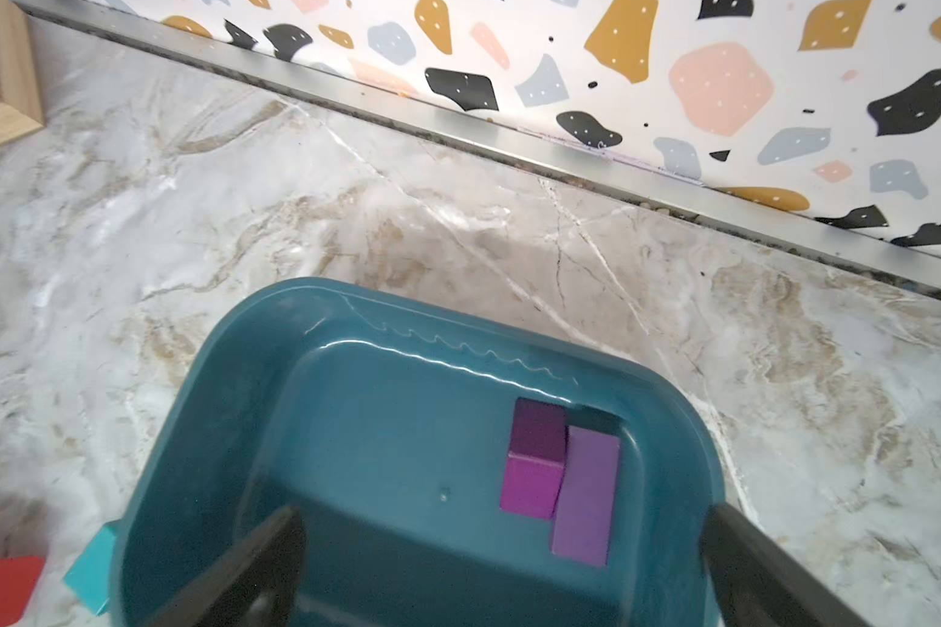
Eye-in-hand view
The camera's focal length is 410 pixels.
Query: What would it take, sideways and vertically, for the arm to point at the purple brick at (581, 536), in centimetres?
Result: right by 3.7 cm / down by 10.9 cm
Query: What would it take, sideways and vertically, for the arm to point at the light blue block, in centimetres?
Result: left by 22.1 cm / down by 13.1 cm
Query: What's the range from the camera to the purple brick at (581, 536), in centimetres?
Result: ~20.9 cm
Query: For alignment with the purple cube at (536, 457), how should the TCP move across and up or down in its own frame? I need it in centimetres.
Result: right by 1.4 cm / down by 7.5 cm
